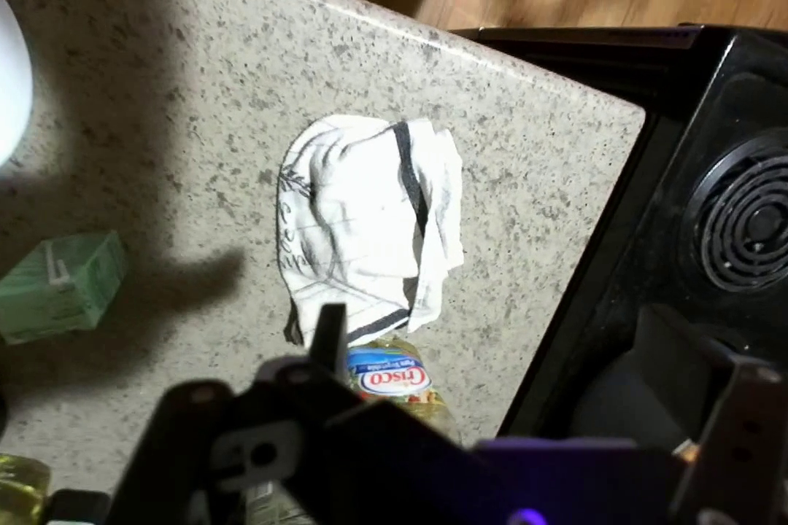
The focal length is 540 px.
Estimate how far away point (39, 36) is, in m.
0.407
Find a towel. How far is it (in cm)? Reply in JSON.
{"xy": [371, 183], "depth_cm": 45.3}
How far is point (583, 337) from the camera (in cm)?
56.1
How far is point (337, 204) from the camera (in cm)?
46.0
